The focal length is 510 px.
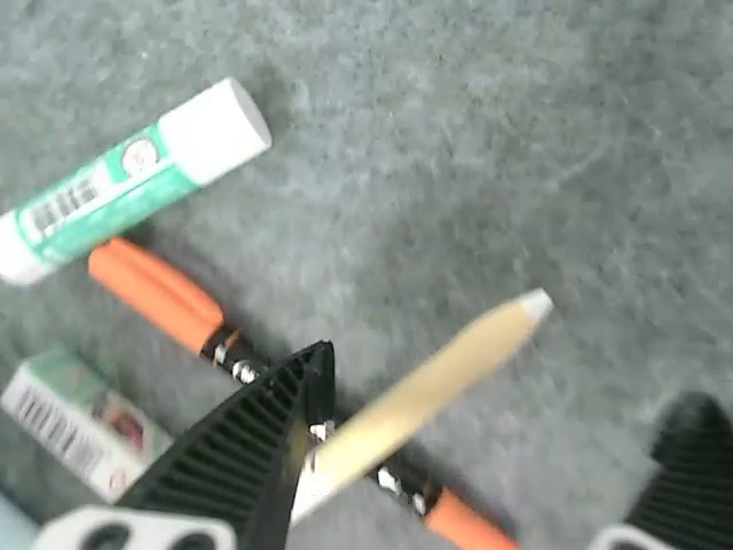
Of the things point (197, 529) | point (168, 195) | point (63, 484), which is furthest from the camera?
point (63, 484)

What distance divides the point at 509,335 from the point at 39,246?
124 millimetres

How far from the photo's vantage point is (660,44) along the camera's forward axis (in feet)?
0.45

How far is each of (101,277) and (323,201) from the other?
0.217 feet

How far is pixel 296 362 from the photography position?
118 mm

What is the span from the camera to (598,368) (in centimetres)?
14.0

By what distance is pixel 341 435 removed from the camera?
0.13 metres

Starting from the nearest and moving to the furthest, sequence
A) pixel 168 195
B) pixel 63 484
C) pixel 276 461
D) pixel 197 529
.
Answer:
1. pixel 197 529
2. pixel 276 461
3. pixel 168 195
4. pixel 63 484

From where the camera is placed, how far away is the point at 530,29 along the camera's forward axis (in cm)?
14.0

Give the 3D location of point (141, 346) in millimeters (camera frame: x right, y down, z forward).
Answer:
(-71, 21, 156)

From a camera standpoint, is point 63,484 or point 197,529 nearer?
point 197,529

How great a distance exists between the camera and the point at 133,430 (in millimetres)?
149

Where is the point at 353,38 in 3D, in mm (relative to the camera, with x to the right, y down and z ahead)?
(-7, -67, 146)

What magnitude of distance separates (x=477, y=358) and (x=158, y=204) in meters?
0.09

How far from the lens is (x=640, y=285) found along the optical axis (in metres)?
0.14

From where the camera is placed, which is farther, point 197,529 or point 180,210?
point 180,210

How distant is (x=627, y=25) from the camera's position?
137 mm

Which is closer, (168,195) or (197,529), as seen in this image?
(197,529)

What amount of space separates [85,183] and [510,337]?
0.11 meters

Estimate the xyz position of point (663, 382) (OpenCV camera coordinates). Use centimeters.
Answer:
(7.6, 2.8, 13.8)

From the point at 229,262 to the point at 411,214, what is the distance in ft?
0.18

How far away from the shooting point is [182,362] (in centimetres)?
15.4

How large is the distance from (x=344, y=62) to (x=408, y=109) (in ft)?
0.07
